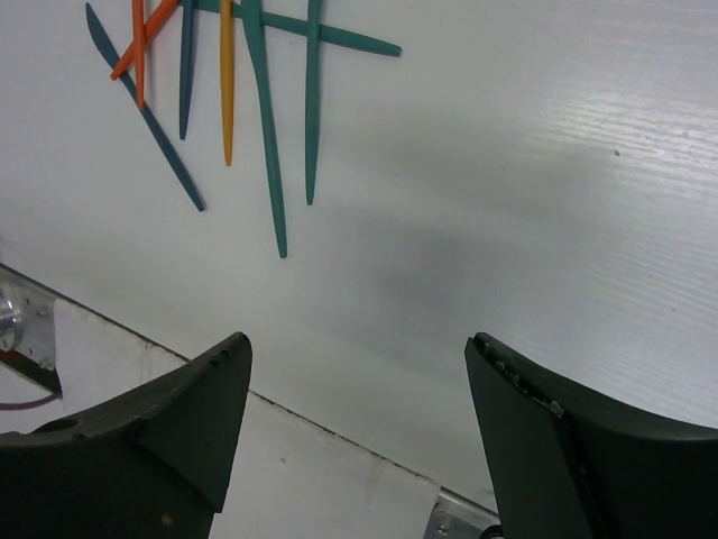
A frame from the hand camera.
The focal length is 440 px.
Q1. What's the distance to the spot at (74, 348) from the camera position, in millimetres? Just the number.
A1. 443

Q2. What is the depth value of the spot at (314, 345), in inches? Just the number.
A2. 12.7

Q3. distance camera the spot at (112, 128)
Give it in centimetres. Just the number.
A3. 35.9

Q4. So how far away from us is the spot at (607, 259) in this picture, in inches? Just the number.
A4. 9.1

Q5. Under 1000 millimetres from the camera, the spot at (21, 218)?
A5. yes

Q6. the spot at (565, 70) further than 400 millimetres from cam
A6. no

